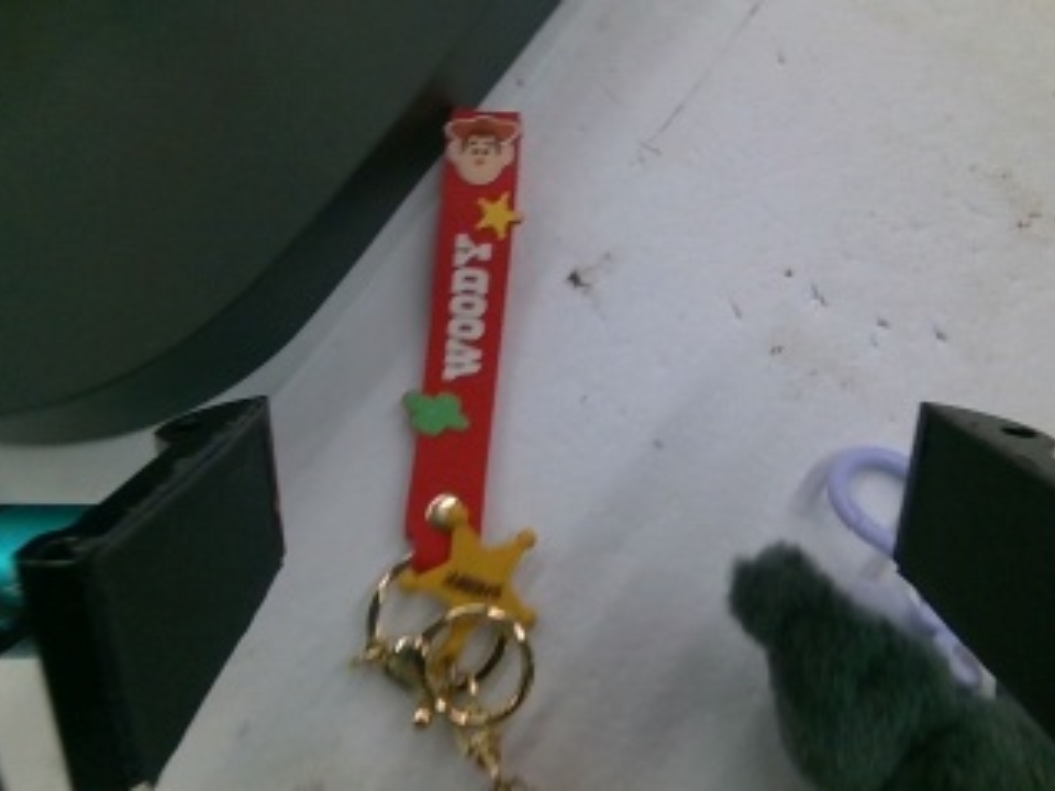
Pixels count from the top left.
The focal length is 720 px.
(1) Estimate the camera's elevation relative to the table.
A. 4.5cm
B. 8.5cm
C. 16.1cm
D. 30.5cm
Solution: C
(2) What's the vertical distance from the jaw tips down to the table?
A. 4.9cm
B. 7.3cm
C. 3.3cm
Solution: A
